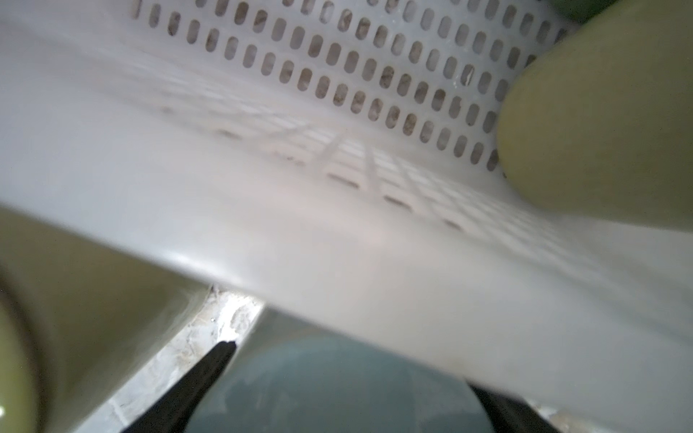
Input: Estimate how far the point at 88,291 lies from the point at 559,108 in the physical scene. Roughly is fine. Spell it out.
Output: Six inches
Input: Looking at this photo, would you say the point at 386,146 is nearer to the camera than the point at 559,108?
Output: No
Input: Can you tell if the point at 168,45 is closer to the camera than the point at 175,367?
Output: Yes
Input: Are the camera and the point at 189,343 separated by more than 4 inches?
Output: Yes
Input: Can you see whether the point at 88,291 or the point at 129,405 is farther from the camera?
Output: The point at 129,405
